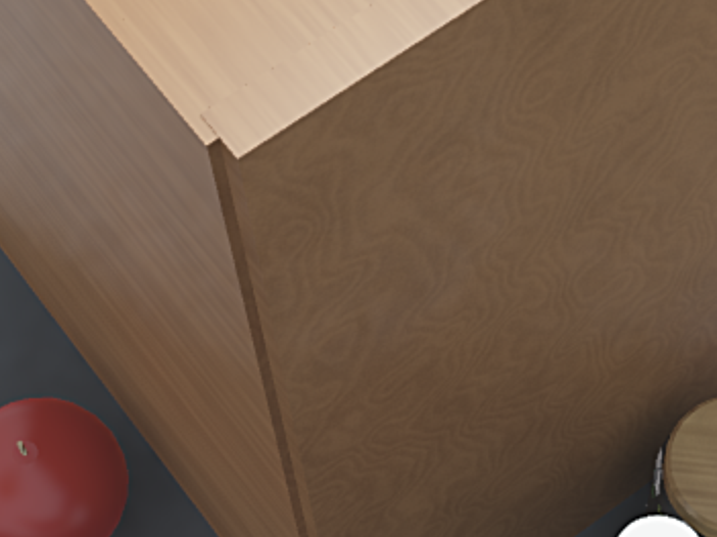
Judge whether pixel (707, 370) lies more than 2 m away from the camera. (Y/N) N
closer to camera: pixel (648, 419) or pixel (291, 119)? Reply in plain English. Pixel (291, 119) is nearer the lens.
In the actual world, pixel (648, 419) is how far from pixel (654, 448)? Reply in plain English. Around 0.044 m.
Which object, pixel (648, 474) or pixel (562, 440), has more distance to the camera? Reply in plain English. The farther one is pixel (648, 474).
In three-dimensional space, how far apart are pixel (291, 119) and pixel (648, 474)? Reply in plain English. Estimated: 0.476 m.
